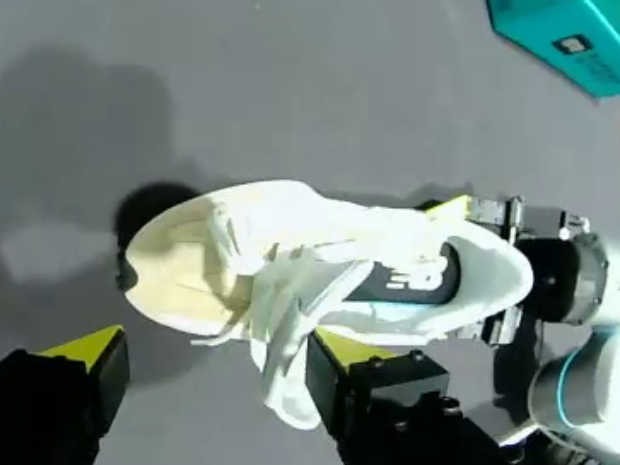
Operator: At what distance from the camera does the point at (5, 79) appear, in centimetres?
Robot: 18.2
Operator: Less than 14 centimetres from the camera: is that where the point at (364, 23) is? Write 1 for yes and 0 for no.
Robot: 0
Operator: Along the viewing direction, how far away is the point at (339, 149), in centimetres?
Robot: 29.2
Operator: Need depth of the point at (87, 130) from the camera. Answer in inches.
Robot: 8.5
